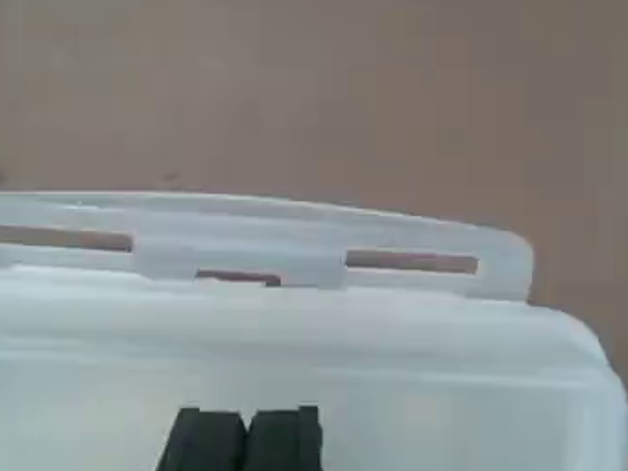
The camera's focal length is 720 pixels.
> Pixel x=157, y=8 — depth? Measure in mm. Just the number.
302
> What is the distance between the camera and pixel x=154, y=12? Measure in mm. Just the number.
302
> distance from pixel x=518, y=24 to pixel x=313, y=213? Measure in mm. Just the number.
125
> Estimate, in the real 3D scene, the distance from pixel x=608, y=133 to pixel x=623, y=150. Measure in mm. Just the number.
10
